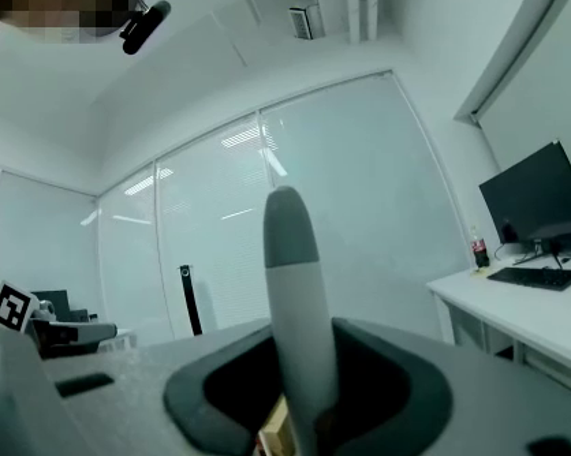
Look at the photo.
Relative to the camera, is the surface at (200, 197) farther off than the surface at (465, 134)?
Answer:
yep
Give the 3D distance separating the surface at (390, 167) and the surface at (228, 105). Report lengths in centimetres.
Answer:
146 centimetres
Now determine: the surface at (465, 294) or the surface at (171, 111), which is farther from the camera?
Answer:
the surface at (171, 111)
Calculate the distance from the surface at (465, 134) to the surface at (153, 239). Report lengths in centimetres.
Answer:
267 centimetres
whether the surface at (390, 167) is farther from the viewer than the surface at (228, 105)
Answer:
nope
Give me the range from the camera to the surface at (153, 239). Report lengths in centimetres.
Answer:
178 centimetres
